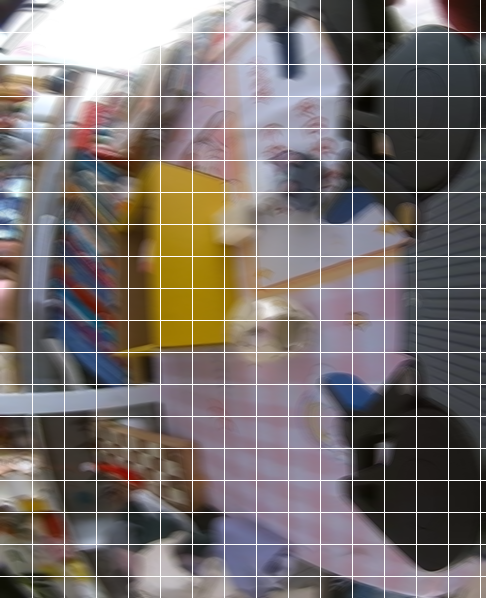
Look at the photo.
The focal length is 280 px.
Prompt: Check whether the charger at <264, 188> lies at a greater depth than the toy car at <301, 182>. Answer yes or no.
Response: yes

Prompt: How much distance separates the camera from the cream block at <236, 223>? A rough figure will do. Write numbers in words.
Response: thirty-two centimetres

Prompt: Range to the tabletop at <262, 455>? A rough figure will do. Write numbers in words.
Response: thirty-one centimetres

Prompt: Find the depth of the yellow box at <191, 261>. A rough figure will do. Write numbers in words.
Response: thirty-two centimetres

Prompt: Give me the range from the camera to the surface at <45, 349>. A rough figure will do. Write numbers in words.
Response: sixty-two centimetres

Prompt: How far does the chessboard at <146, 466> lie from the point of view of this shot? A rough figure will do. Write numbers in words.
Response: forty-three centimetres

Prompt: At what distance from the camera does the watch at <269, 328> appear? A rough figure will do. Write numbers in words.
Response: twenty-two centimetres

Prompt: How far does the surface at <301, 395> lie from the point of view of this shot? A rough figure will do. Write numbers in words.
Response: twenty-seven centimetres

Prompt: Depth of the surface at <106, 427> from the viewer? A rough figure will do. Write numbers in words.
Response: forty-eight centimetres

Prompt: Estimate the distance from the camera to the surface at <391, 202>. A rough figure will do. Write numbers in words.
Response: seven centimetres

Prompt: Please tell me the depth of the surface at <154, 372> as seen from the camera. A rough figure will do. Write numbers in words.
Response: sixty-one centimetres

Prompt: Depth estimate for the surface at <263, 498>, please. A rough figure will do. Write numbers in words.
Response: thirty-one centimetres

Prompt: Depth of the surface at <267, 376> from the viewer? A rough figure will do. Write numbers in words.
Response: thirty-one centimetres

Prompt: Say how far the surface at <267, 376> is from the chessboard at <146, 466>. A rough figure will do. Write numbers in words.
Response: thirty-four centimetres

